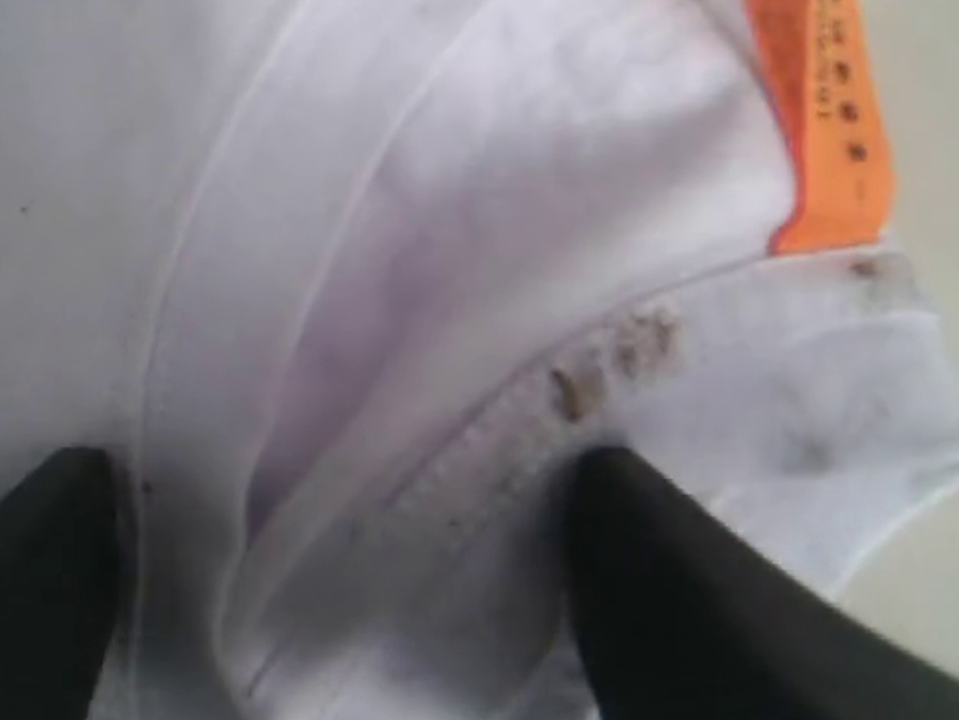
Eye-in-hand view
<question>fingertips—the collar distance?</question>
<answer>19 millimetres.</answer>
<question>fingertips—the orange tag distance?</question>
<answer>77 millimetres.</answer>
